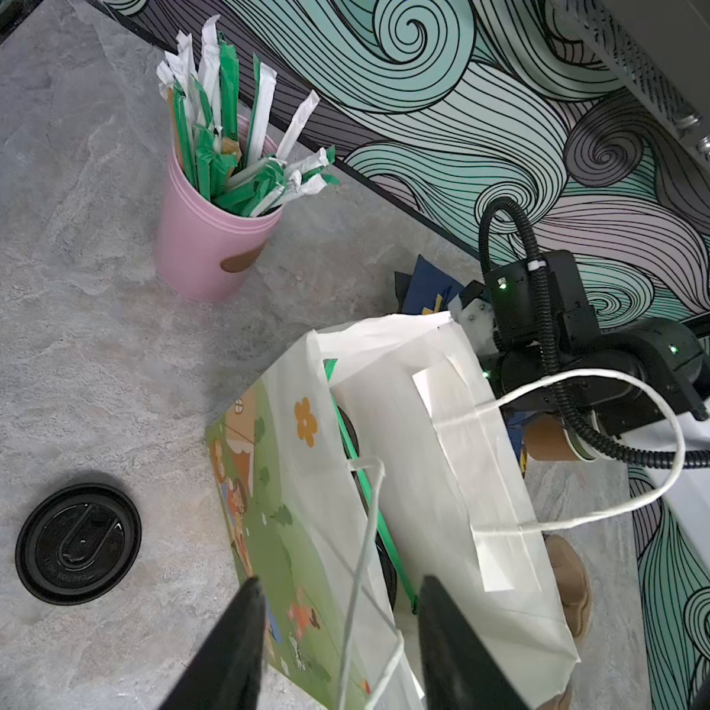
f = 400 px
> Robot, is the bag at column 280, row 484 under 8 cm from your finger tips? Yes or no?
No
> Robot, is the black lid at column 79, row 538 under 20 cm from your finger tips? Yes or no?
No
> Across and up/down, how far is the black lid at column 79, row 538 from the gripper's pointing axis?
Left 21.1 cm / down 17.6 cm
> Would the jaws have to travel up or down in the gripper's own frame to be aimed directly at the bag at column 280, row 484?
Down
